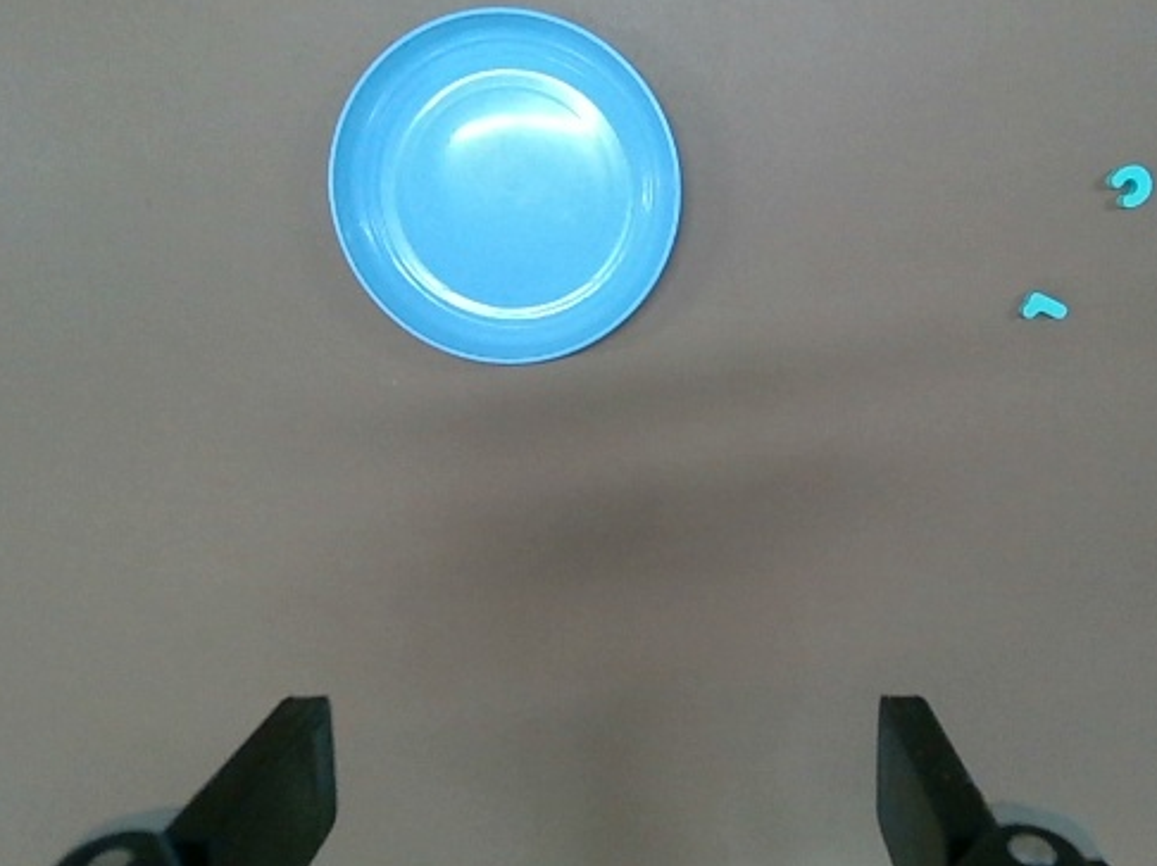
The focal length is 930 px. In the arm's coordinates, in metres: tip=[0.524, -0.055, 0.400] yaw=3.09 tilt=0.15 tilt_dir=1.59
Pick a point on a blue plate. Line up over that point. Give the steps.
Blue plate: at (503, 153)
Where the gripper would land: (642, 313)
Offset right in the picture ≈ -0.078 m
Offset up in the picture ≈ 0.096 m
Picture right, in the arm's axes = (cos(yaw), sin(yaw)) = (cos(3.09), sin(3.09)) = (-0.999, 0.052)
Picture up, in the arm's axes = (-sin(yaw), cos(yaw)) = (-0.052, -0.999)
Move = offset right * picture right + offset up * picture up = -0.078 * (-0.999, 0.052) + 0.096 * (-0.052, -0.999) = (0.073, -0.100) m
Goal = tip + move = (0.524, -0.055) + (0.073, -0.100) = (0.597, -0.155) m
Distance to move = sqrt(0.073^2 + (-0.100)^2) = 0.124 m
Already lined up (within 0.02 m)? 0.124 >= 0.02, so no
